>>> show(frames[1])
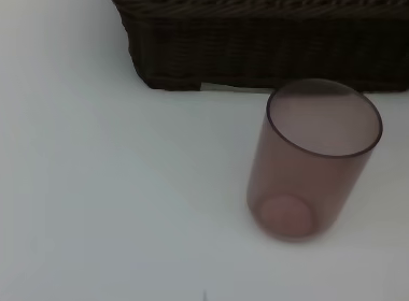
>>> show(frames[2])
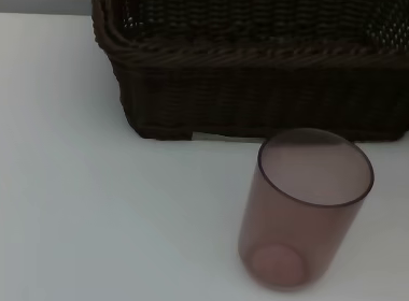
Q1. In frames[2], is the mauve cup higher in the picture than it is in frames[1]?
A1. No.

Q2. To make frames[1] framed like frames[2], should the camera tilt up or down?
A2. Up.

